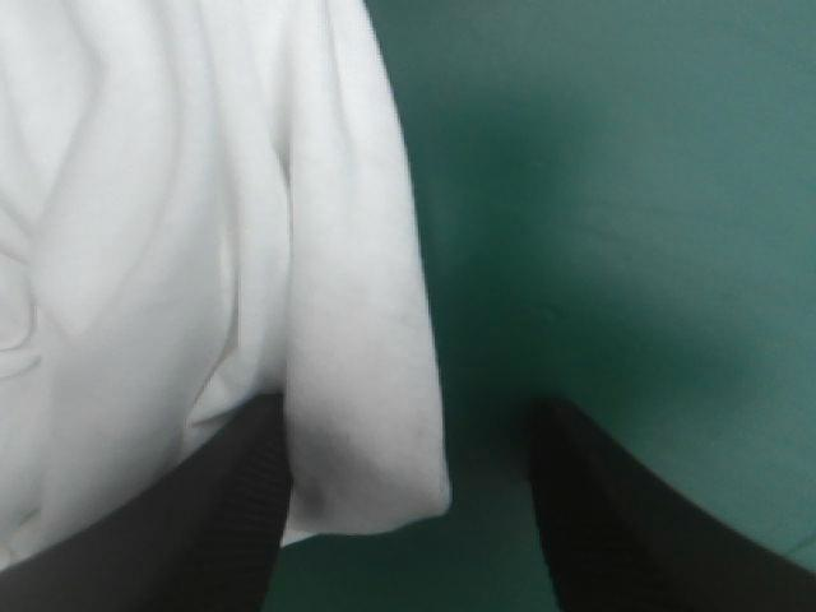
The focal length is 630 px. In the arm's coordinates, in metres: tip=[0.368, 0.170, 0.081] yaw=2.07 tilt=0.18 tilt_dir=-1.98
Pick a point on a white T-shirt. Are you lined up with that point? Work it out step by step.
White T-shirt: at (208, 226)
Spot straight below the gripper: (413, 442)
Error right in the picture ≈ -0.034 m
Error up in the picture ≈ 0.042 m
Picture right, in the arm's axes = (cos(yaw), sin(yaw)) = (cos(2.07), sin(2.07)) = (-0.479, 0.878)
Picture up, in the arm's axes = (-sin(yaw), cos(yaw)) = (-0.878, -0.479)
Move = error right × picture right + error up × picture up = -0.034 × (-0.479, 0.878) + 0.042 × (-0.878, -0.479) = (-0.021, -0.050) m
Target = tip + move = (0.368, 0.170) + (-0.021, -0.050) = (0.347, 0.120) m
Length of the move = √((-0.021)² + (-0.050)²) = 0.054 m
Lined up (within 0.02 m)? 0.054 ≥ 0.02, so no
